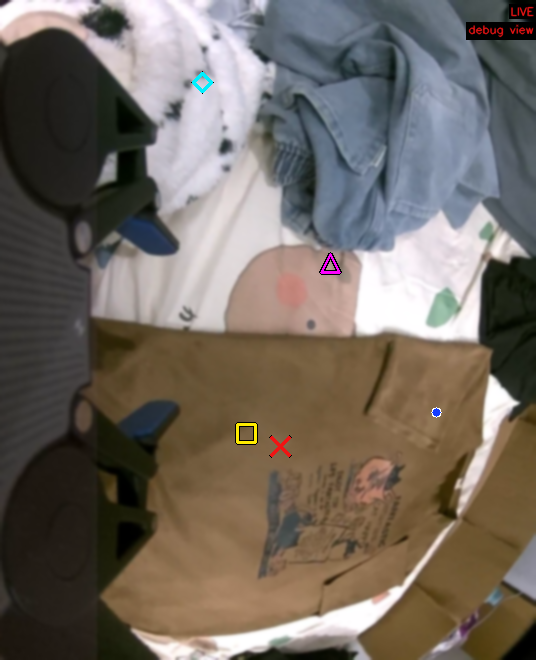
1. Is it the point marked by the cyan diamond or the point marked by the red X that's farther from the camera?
The point marked by the red X
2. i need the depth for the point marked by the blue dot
Around 0.398 m
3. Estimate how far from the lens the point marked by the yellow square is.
Around 0.315 m
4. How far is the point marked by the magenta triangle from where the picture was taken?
Around 0.336 m
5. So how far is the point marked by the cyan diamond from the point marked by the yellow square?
Around 0.330 m
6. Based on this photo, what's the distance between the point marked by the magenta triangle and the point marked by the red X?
Around 0.215 m
